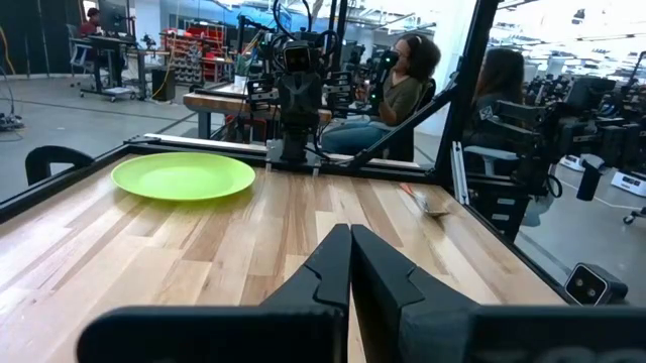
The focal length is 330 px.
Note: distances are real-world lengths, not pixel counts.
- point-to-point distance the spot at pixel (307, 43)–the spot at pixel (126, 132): 3.951 m
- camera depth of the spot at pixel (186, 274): 0.377 m
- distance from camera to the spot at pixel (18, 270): 0.345 m
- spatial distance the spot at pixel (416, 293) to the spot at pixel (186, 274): 0.372 m
